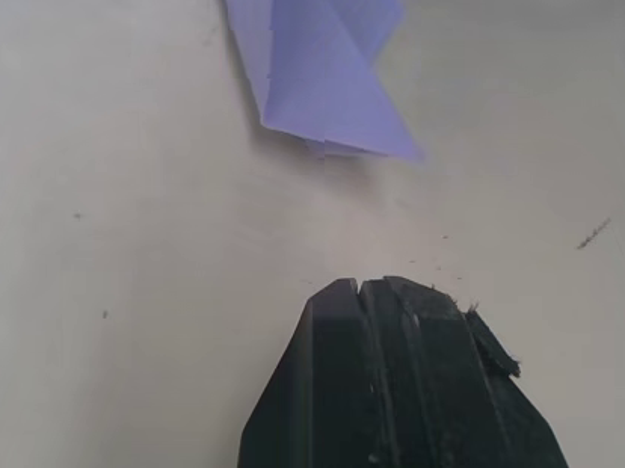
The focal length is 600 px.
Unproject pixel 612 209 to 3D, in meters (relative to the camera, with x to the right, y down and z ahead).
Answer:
(0.076, -0.006, 0.149)

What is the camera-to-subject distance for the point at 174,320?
124 millimetres

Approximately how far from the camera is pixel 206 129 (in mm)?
151

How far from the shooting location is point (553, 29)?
185mm

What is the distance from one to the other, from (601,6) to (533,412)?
176 millimetres

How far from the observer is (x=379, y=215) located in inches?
5.50

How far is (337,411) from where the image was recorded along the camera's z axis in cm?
6.1

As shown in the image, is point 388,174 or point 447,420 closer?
point 447,420

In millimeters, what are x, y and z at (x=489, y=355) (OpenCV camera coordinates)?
(20, 14, 67)

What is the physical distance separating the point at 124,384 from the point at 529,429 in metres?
0.082

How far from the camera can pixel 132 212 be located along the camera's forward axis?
0.138 meters

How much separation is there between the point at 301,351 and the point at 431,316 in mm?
16

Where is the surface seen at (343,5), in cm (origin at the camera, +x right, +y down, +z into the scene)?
(0.9, -6.7, 17.4)

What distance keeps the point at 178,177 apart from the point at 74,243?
0.092 ft

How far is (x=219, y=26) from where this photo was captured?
6.73 inches

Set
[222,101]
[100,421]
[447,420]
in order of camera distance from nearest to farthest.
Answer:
[447,420]
[100,421]
[222,101]

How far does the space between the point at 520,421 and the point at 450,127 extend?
107 millimetres

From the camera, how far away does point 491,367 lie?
2.59 inches

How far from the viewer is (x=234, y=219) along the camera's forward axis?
0.137 m

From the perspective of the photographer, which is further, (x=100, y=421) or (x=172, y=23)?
(x=172, y=23)

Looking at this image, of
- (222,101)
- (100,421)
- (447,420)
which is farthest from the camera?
(222,101)

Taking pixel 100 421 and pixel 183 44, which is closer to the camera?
pixel 100 421
